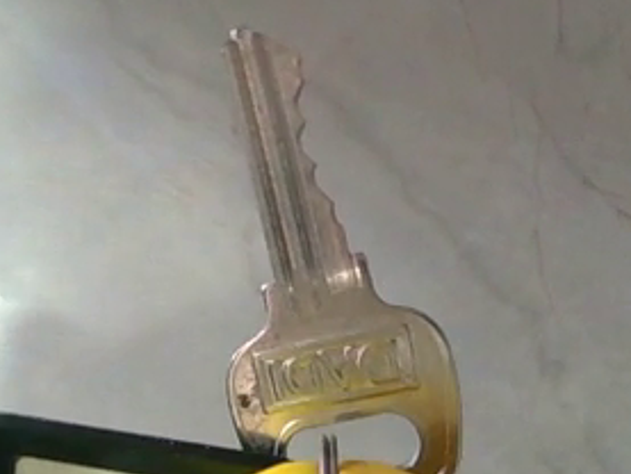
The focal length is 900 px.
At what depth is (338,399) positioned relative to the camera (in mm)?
105

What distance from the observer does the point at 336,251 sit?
0.110 m

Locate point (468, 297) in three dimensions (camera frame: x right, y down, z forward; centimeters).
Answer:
(3.0, 1.1, 17.4)

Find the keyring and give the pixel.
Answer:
(324, 454)

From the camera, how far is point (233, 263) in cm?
18.2

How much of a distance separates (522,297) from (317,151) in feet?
0.163

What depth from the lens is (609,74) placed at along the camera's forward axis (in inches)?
6.92

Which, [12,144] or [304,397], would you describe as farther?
[12,144]

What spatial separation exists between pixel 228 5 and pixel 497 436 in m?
0.103

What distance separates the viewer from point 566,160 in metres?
0.175

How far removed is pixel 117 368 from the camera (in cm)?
18.2

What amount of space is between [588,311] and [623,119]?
0.125 ft

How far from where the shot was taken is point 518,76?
0.178m

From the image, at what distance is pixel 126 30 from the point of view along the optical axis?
0.627ft

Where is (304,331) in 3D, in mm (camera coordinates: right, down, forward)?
(-1, 11, 107)

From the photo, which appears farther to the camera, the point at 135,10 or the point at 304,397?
the point at 135,10

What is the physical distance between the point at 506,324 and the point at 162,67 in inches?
3.48
